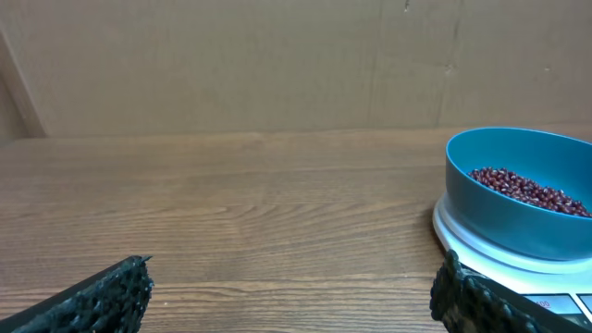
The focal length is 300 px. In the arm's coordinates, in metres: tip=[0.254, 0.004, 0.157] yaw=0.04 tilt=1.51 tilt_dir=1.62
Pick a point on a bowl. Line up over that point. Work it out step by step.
Bowl: pixel (543, 234)
Where the gripper would land: below the picture
Gap right in the picture ≈ 0.194 m
Gap up in the picture ≈ 0.113 m
Picture right, in the arm's axes = (cos(yaw), sin(yaw)) = (cos(0.04), sin(0.04)) = (0.999, 0.040)
Picture up, in the arm's axes = (-sin(yaw), cos(yaw)) = (-0.040, 0.999)
Move = gap right × picture right + gap up × picture up = 0.194 × (0.999, 0.040) + 0.113 × (-0.040, 0.999) = (0.189, 0.121) m
Goal = tip + move = (0.254, 0.004) + (0.189, 0.121) = (0.443, 0.125) m
Distance to move = √(0.189² + 0.121²) = 0.224 m
Already lined up (within 0.02 m)? 0.224 ≥ 0.02, so no
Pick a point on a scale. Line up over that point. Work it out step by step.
Scale: pixel (551, 281)
Where the gripper would land: below the picture
Gap right in the picture ≈ 0.222 m
Gap up in the picture ≈ 0.113 m
Picture right, in the arm's axes = (cos(yaw), sin(yaw)) = (cos(0.04), sin(0.04)) = (0.999, 0.040)
Picture up, in the arm's axes = (-sin(yaw), cos(yaw)) = (-0.040, 0.999)
Move = gap right × picture right + gap up × picture up = 0.222 × (0.999, 0.040) + 0.113 × (-0.040, 0.999) = (0.217, 0.122) m
Goal = tip + move = (0.254, 0.004) + (0.217, 0.122) = (0.471, 0.126) m
Distance to move = √(0.217² + 0.122²) = 0.249 m
Already lined up (within 0.02 m)? 0.249 ≥ 0.02, so no
